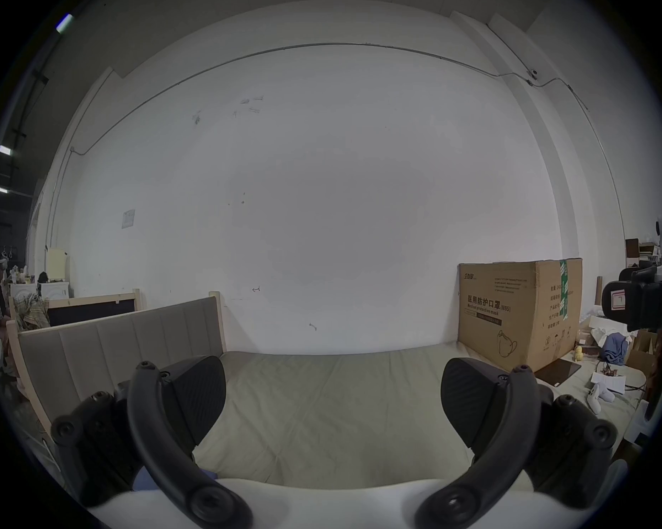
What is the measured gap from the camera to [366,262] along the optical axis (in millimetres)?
1133

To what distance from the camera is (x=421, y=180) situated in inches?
44.39

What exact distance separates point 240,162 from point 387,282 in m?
1.227

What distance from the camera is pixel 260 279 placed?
3.763ft

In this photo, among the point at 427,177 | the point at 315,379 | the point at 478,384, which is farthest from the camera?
the point at 427,177

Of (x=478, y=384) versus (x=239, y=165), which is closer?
(x=478, y=384)

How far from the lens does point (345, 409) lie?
58.6cm

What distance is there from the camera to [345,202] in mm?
1141

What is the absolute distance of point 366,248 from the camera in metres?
1.134

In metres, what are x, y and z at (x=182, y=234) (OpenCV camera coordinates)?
(-1.045, -0.208, 1.165)

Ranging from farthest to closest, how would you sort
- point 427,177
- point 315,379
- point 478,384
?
1. point 427,177
2. point 315,379
3. point 478,384

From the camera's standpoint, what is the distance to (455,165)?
44.01 inches

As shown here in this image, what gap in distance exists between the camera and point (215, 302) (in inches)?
42.87

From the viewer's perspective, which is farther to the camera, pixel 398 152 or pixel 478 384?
pixel 398 152

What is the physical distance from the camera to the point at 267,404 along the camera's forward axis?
60.1cm

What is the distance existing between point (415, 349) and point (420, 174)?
108.4 cm

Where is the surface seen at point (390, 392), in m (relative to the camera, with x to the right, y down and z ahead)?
(0.229, 0.499, 0.663)

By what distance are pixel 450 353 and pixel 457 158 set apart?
1.281 m

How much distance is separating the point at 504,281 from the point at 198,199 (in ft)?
6.086

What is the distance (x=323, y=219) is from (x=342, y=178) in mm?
284

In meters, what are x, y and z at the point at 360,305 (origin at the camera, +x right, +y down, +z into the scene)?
(0.169, 0.236, 1.129)

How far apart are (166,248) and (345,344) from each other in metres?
1.418
